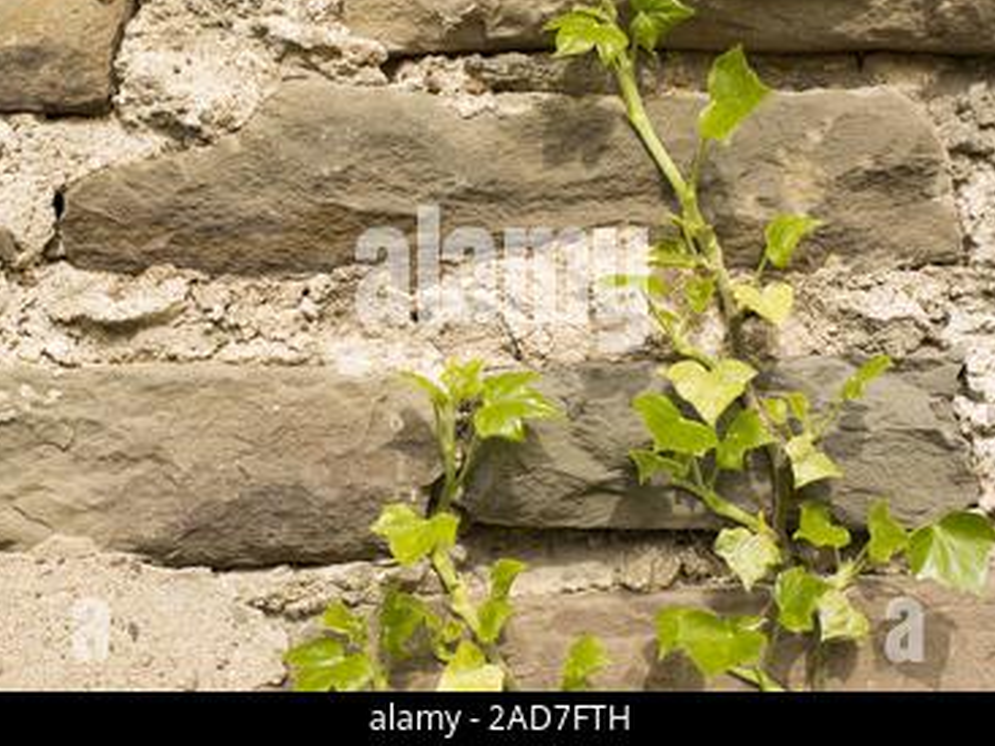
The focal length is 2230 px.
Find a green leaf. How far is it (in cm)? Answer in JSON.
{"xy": [711, 638], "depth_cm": 92.5}
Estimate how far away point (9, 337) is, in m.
0.951
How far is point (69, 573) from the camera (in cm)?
92.9
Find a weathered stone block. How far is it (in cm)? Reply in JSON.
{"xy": [511, 180], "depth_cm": 96.3}
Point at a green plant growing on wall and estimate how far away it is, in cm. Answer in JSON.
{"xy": [738, 391], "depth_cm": 93.8}
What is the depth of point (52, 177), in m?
0.961
